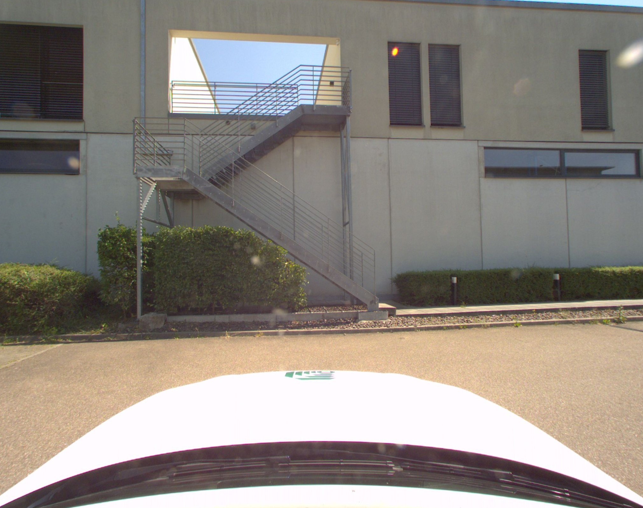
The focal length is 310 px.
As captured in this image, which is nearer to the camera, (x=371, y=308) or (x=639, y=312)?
(x=371, y=308)

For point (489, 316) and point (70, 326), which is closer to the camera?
point (70, 326)

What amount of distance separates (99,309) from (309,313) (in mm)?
5067

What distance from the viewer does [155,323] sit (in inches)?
236

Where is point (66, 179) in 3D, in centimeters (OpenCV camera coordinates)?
(-704, -203, 811)

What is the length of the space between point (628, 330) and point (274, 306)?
692cm

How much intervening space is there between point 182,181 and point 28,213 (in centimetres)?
465

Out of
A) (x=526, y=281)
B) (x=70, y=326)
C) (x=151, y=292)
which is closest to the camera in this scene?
(x=70, y=326)

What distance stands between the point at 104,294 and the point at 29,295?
5.79 feet

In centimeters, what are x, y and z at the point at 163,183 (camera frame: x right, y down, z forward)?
(-389, -169, 733)

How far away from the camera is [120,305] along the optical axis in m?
7.11

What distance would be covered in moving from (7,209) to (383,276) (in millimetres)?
10596

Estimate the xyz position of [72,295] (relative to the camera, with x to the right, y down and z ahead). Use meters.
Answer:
(-5.07, 0.83, 5.98)

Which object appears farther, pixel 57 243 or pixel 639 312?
pixel 57 243

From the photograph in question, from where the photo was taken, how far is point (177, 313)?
6.90 m

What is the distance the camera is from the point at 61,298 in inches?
231

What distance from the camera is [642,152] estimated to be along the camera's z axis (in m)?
10.6

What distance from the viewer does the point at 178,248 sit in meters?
6.26

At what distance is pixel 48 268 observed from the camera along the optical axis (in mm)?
6549

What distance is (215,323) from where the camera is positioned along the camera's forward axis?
20.5 feet

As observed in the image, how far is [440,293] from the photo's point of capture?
28.0 ft

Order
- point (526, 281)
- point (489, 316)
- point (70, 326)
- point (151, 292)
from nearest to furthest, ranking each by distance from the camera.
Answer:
point (70, 326) < point (489, 316) < point (151, 292) < point (526, 281)

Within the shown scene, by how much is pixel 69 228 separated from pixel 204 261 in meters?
4.87
